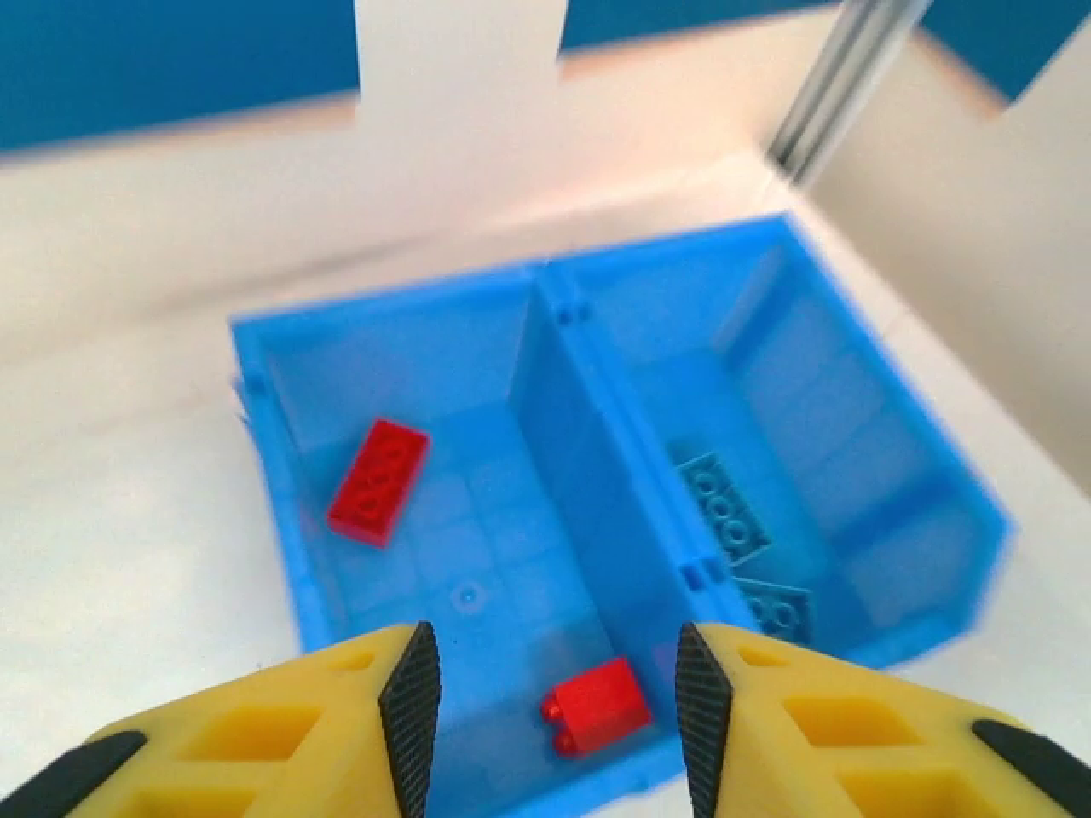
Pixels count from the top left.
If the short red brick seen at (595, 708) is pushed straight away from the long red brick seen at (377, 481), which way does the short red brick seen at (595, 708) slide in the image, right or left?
right
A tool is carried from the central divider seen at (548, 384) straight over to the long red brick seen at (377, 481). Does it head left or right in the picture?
left
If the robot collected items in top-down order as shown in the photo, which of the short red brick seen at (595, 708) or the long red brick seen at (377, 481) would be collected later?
the short red brick
